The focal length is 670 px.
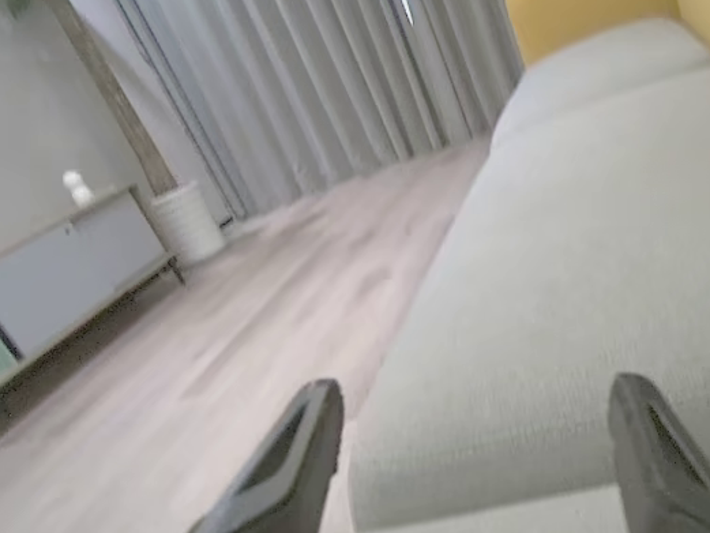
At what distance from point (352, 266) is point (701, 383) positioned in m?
1.940

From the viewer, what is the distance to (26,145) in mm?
3157

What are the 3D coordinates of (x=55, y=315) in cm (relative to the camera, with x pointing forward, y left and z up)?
(259.1, 105.9, -18.5)

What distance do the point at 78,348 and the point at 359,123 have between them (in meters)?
1.838

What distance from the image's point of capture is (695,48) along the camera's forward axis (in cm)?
154.9

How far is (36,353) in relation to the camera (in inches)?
97.19

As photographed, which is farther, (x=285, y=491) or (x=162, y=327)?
(x=162, y=327)

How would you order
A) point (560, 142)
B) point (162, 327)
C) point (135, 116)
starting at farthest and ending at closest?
point (135, 116)
point (162, 327)
point (560, 142)

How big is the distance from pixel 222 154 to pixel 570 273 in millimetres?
3708

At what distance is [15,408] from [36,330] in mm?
317

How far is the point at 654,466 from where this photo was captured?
0.268ft

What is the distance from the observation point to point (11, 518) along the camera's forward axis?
168.3cm

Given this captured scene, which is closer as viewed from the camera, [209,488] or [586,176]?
[586,176]

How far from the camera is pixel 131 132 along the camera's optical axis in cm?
345.1

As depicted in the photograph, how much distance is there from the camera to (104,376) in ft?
7.992

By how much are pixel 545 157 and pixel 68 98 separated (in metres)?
2.891

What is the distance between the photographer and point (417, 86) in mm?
3658

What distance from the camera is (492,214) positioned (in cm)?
95.4

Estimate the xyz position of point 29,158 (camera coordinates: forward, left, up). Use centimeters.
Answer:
(314.4, 135.6, 44.1)

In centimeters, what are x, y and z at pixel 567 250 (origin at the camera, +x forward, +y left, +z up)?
(70.4, -22.7, 1.9)

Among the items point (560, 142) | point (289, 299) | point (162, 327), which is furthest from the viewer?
point (162, 327)

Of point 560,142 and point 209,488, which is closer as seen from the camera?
point 560,142

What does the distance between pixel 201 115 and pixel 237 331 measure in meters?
2.204
